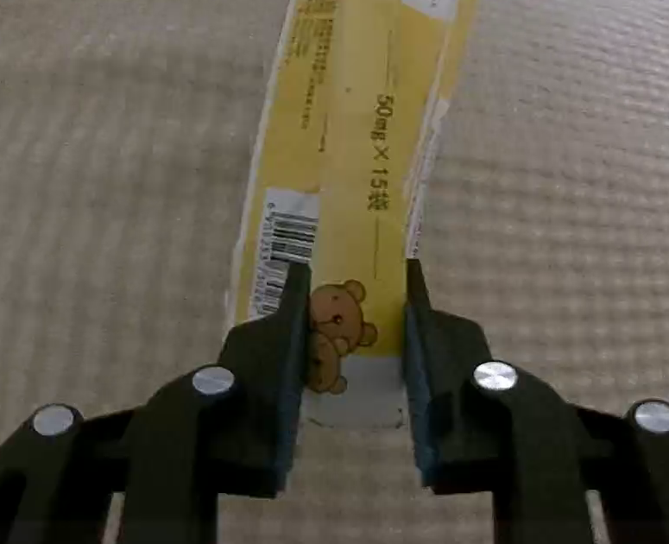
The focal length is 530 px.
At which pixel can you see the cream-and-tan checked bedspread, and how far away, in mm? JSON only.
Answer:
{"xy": [14, 119], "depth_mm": 178}

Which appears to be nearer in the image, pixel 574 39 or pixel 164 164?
pixel 164 164

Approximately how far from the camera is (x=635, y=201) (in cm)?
21.2

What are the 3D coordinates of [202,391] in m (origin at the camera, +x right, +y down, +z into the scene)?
(-0.020, 0.019, 0.079)

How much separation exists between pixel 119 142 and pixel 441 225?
124 millimetres

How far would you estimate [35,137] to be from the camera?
6.99 inches

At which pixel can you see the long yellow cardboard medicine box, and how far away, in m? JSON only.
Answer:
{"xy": [369, 85], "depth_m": 0.121}

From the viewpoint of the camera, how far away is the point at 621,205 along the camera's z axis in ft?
0.690

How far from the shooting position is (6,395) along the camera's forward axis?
148 millimetres

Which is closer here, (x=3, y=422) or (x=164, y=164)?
(x=3, y=422)

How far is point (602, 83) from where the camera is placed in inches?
9.30

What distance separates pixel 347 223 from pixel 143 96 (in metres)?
0.124

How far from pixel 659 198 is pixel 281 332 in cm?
20.4

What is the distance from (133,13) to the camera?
20.3 cm

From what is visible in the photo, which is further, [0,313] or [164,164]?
[164,164]

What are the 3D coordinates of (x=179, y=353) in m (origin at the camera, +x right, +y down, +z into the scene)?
(-0.048, 0.027, 0.164)

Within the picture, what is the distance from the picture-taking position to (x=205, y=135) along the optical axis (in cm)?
18.9

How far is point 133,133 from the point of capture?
18.5 cm

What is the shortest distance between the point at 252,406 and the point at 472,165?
0.508 feet
